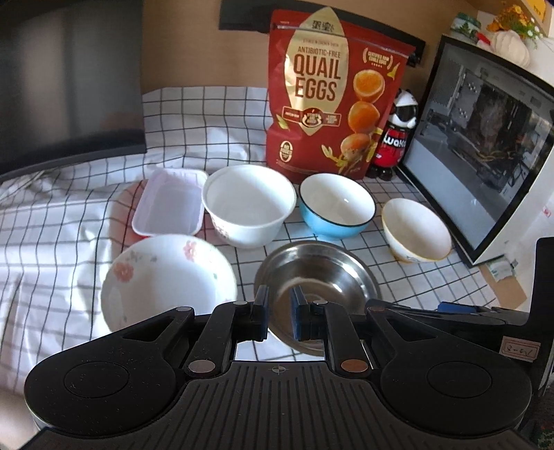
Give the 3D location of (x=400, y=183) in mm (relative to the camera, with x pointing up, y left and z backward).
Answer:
(122, -326, -643)

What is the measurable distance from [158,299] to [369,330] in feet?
1.02

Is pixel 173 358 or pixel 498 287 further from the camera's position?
pixel 498 287

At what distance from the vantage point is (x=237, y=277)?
14.77 inches

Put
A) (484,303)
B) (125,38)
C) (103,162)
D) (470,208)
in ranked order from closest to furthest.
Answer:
(125,38) < (484,303) < (470,208) < (103,162)

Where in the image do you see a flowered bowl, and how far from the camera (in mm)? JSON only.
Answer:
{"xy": [166, 277], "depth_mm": 344}

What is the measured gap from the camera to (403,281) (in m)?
0.40

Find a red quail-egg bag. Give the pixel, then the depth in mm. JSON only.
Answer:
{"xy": [332, 93], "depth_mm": 423}

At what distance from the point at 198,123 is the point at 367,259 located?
438mm

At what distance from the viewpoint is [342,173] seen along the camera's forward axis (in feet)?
1.81

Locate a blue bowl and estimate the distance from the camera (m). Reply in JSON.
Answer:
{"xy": [336, 208], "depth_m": 0.476}

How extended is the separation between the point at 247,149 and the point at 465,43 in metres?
0.57

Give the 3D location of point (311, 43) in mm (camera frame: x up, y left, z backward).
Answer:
(323, -54, -369)

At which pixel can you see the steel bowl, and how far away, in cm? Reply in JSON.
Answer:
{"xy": [317, 277], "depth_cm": 37.3}

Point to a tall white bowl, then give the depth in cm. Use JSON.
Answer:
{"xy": [248, 204], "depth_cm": 45.9}

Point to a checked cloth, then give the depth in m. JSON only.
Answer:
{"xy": [87, 222], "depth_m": 0.354}

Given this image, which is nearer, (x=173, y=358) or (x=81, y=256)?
(x=173, y=358)

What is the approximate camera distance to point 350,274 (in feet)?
1.16

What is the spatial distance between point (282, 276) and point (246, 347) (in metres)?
0.11

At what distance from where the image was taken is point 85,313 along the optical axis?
28.1cm

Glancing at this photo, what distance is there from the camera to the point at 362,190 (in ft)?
1.49

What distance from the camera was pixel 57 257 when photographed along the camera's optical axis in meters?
0.32

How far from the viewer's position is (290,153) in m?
0.51
